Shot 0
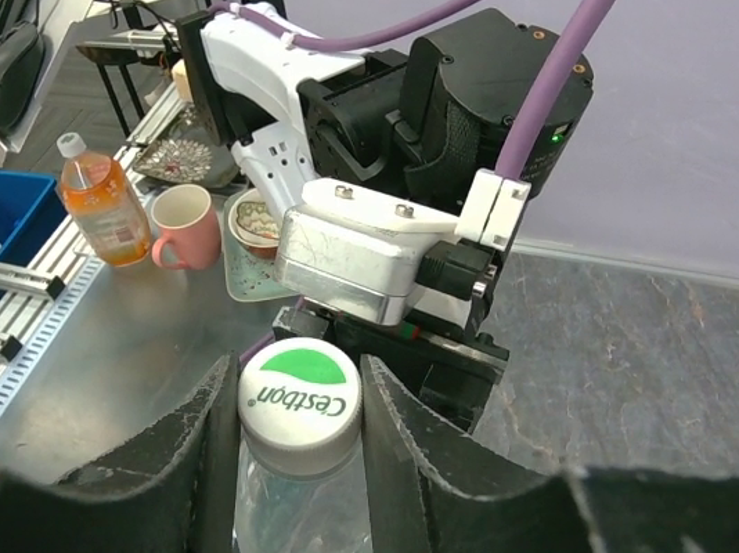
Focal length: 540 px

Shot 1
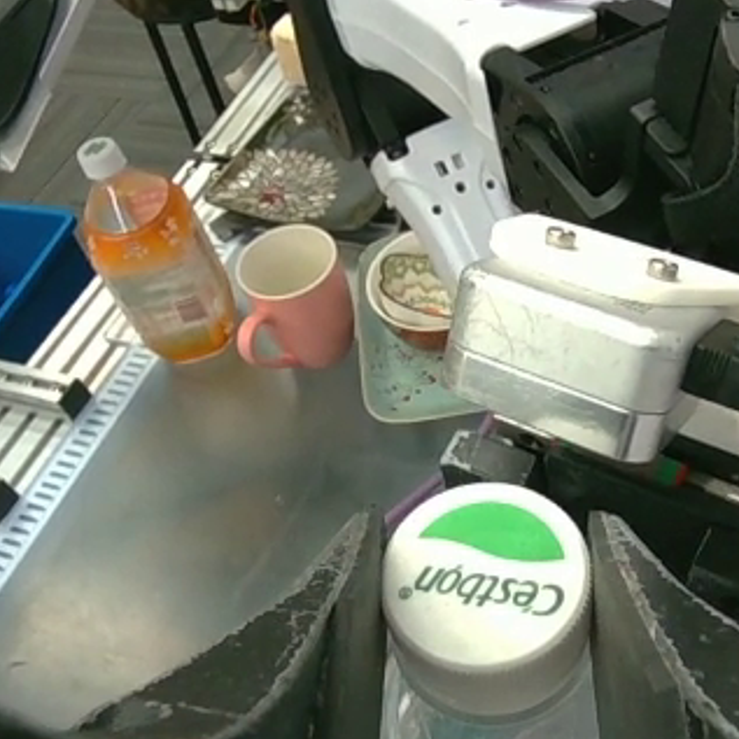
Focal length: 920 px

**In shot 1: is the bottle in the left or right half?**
Left

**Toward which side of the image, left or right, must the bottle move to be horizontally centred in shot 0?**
Right

